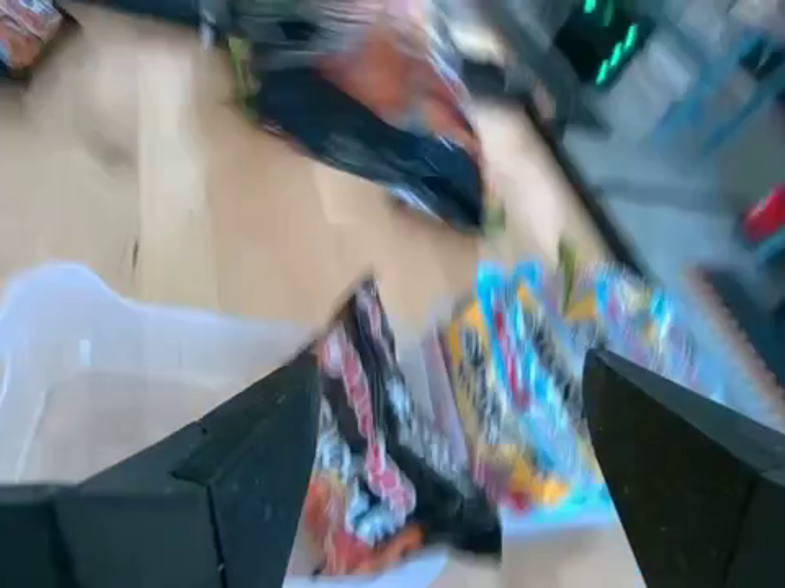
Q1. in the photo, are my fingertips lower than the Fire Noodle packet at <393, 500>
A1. no

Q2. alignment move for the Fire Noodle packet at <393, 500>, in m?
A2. left 0.01 m; down 0.10 m

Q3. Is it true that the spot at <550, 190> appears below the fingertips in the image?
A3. no

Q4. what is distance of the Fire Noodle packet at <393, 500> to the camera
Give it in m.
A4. 0.22 m

